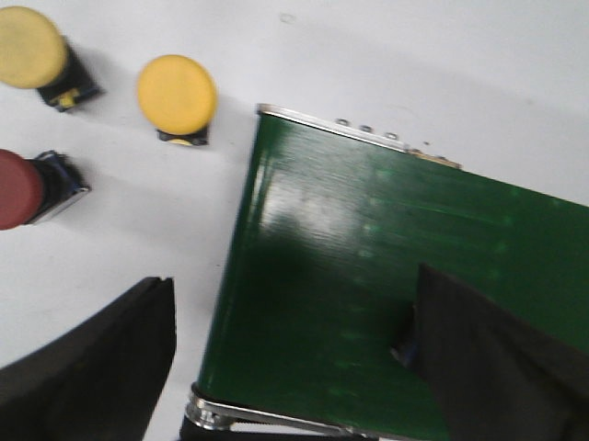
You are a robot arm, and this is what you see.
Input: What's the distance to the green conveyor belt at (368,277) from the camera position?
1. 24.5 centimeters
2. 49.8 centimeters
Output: 1
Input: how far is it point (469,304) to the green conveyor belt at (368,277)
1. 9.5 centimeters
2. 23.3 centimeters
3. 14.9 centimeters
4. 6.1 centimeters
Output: 3
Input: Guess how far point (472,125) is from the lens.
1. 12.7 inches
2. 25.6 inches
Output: 1
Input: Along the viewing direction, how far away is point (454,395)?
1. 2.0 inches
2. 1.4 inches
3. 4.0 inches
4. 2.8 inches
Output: 3
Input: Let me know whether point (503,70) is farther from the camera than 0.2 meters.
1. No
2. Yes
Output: 2
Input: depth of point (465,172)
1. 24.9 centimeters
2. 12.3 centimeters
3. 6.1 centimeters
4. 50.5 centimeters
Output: 1
